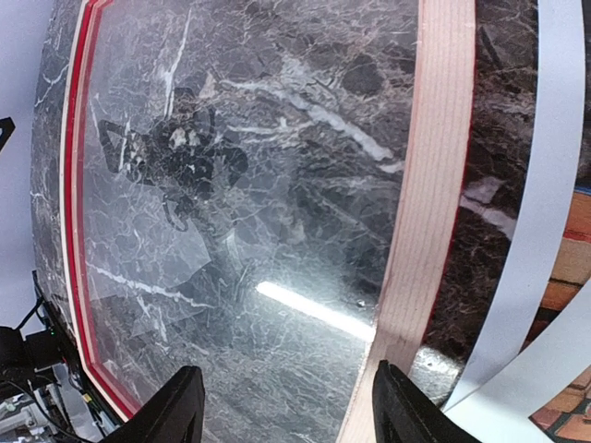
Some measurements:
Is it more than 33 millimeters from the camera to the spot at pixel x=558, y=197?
yes
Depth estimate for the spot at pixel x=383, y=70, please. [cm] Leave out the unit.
10.2
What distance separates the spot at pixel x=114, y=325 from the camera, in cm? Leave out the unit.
26.5
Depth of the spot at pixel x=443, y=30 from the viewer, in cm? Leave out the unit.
7.5
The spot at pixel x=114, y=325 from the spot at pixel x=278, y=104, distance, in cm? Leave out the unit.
26.1
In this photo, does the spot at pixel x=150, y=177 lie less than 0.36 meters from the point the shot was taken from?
yes
